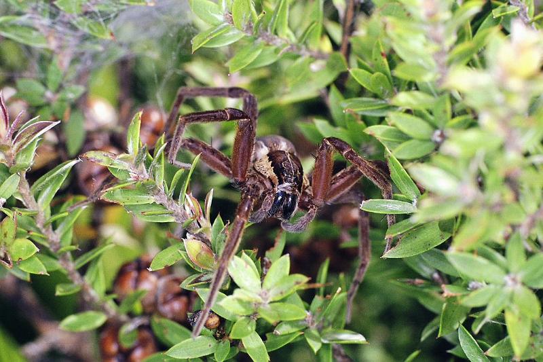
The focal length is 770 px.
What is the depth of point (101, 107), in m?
0.16
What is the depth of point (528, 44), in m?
0.09
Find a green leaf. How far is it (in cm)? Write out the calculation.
Position in the image: (419, 241)
Edge pixels: (383, 257), (447, 232)
Size in pixels = √((447 − 383)² + (257 − 232)²) = 69 px
Physical size ≈ 1.0 cm
Distance from the camera = focal length × physical size ÷ size in pixels = 770 × 1.0 ÷ 69 = 11.2 cm
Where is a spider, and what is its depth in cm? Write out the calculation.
Position in the image: (268, 174)
Edge pixels: (166, 130), (392, 223)
Size in pixels = √((392 − 166)² + (223 − 130)²) = 244 px
Physical size ≈ 4.5 cm
Distance from the camera = focal length × physical size ÷ size in pixels = 770 × 4.5 ÷ 244 = 14.2 cm
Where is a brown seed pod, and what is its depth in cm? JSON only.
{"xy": [138, 282], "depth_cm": 13.5}
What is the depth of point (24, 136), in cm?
11.2
